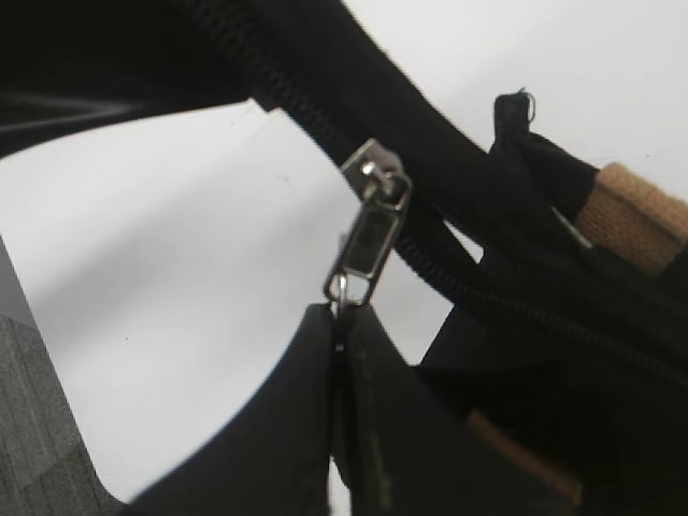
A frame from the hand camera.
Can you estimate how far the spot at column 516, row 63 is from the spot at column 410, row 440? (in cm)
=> 34 centimeters or so.
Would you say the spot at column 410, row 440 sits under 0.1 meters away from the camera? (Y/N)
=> Y
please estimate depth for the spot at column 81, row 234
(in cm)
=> That's 41 centimeters.
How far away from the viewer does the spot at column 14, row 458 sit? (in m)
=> 1.11 meters, roughly.
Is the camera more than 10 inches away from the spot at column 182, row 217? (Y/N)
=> Y
